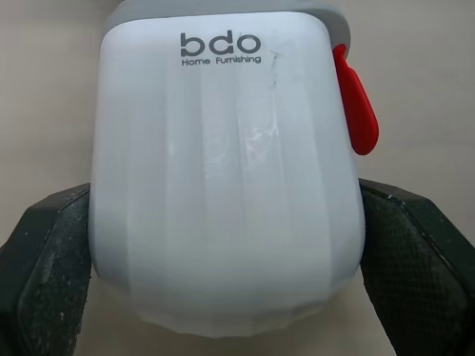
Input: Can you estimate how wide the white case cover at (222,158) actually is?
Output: Around 5.7 cm, I'd say.
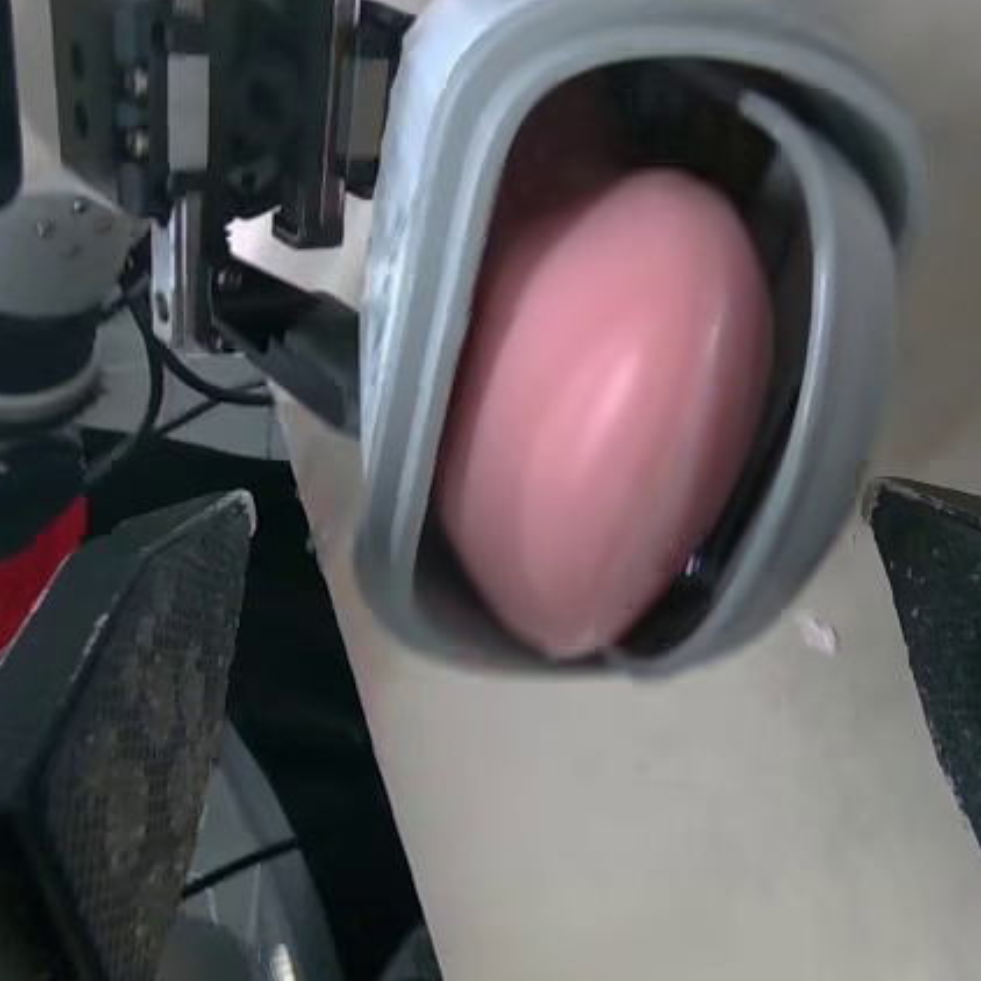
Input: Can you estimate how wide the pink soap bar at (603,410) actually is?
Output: Around 2.5 cm, I'd say.
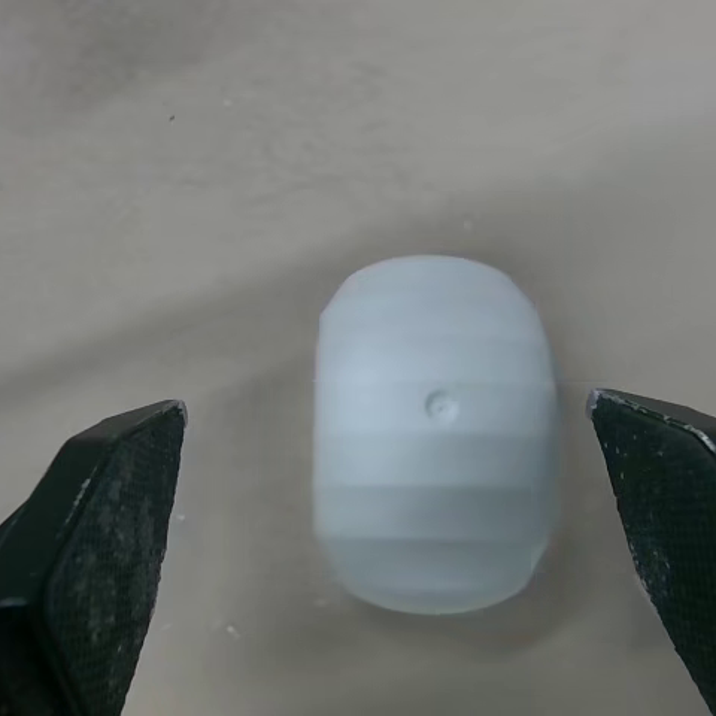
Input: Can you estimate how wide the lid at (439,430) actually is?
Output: Around 3.8 cm, I'd say.
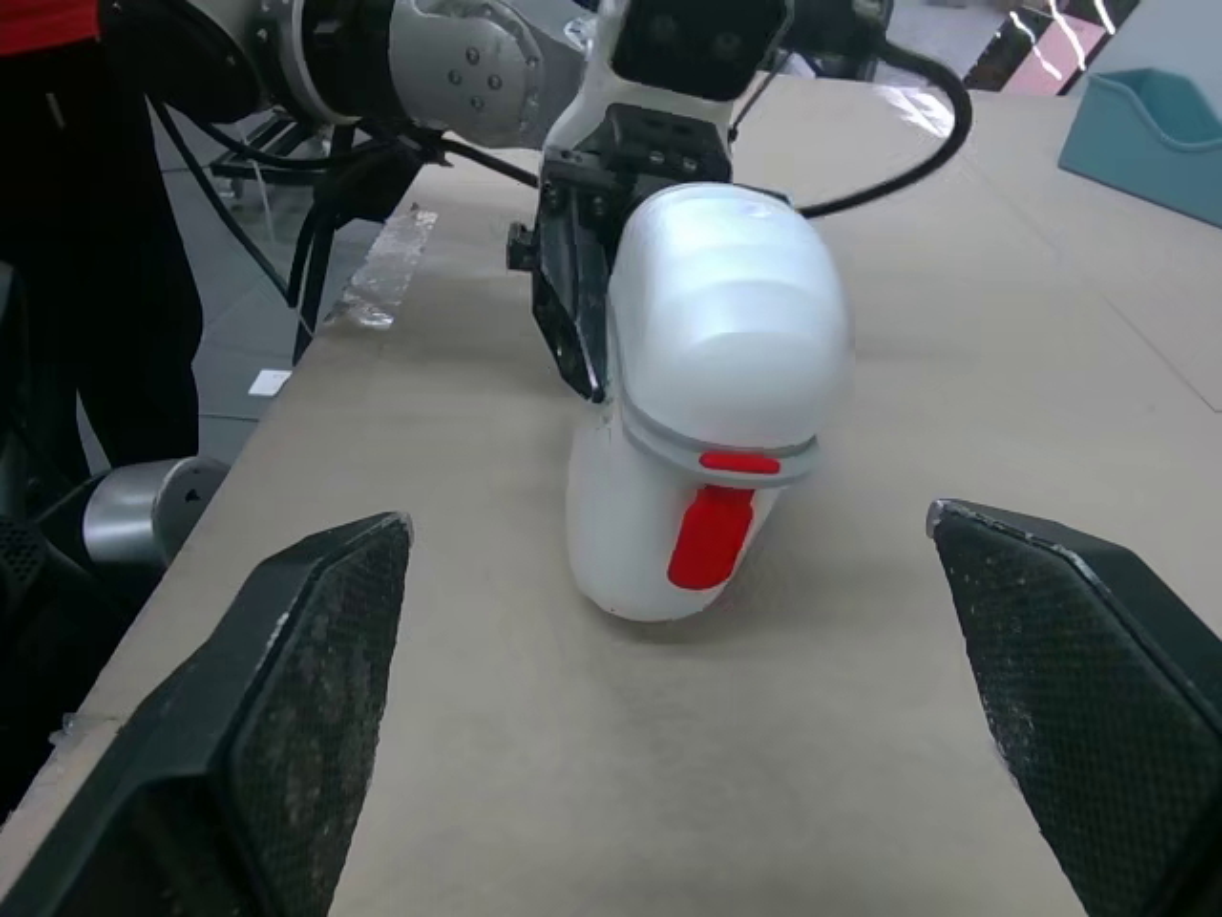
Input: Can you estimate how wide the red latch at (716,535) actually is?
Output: Around 1.4 cm, I'd say.
